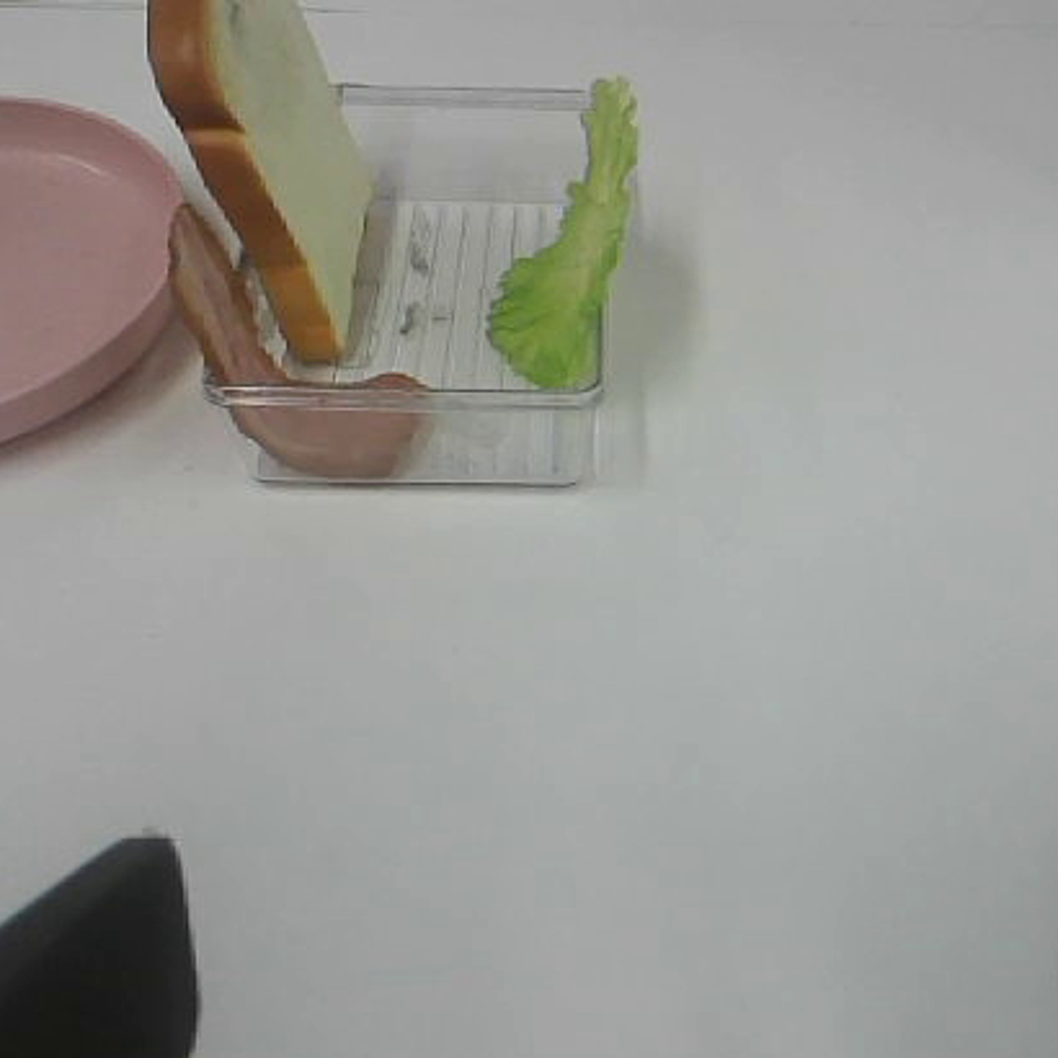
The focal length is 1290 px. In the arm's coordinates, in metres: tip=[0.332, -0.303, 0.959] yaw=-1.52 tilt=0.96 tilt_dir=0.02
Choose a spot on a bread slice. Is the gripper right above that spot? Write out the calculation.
Bread slice: at (241, 76)
Where the gripper would land: below the image
Gap right in the image: about -0.110 m
Gap up in the image: about 0.333 m
Image right, in the arm's axes = (cos(yaw), sin(yaw)) = (cos(-1.52), sin(-1.52)) = (0.051, -0.999)
Image up, in the arm's axes = (-sin(yaw), cos(yaw)) = (0.999, 0.051)
Move = gap right * image right + gap up * image up = -0.110 * (0.051, -0.999) + 0.333 * (0.999, 0.051) = (0.327, 0.127) m
Target = tip + move = (0.332, -0.303) + (0.327, 0.127) = (0.659, -0.176) m
Length of the move = sqrt(0.327^2 + 0.127^2) = 0.351 m
Lined up (within 0.02 m)? 0.351 >= 0.02, so no
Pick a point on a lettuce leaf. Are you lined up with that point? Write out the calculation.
Lettuce leaf: at (545, 316)
Where the gripper would land: below the image
Gap right in the image: about -0.009 m
Gap up in the image: about 0.315 m
Image right, in the arm's axes = (cos(yaw), sin(yaw)) = (cos(-1.52), sin(-1.52)) = (0.051, -0.999)
Image up, in the arm's axes = (-sin(yaw), cos(yaw)) = (0.999, 0.051)
Move = gap right * image right + gap up * image up = -0.009 * (0.051, -0.999) + 0.315 * (0.999, 0.051) = (0.314, 0.025) m
Target = tip + move = (0.332, -0.303) + (0.314, 0.025) = (0.646, -0.278) m
Length of the move = sqrt(0.314^2 + 0.025^2) = 0.315 m
Lined up (within 0.02 m)? 0.315 >= 0.02, so no
